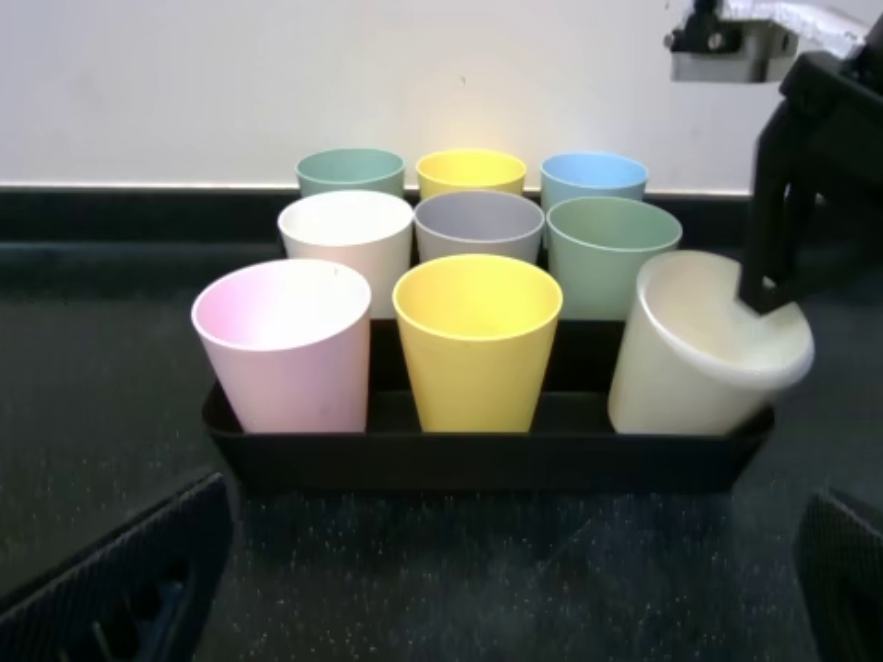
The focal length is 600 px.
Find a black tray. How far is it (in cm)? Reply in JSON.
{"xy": [477, 451], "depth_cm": 27.7}
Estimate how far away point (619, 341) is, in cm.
34.0
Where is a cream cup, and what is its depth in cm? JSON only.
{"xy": [696, 359], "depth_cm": 25.6}
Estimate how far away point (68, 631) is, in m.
0.063
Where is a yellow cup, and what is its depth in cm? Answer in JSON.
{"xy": [477, 341], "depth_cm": 24.9}
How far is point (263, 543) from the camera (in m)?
0.267
